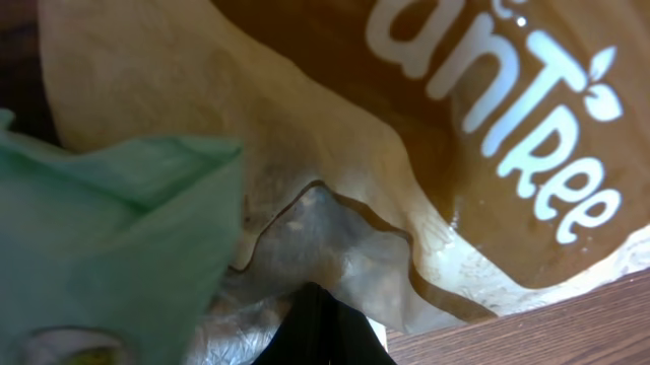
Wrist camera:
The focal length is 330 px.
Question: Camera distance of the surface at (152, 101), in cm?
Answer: 8.0

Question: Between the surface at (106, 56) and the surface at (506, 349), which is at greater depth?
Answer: surface at (506, 349)

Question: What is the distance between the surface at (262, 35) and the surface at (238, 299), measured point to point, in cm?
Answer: 7.4

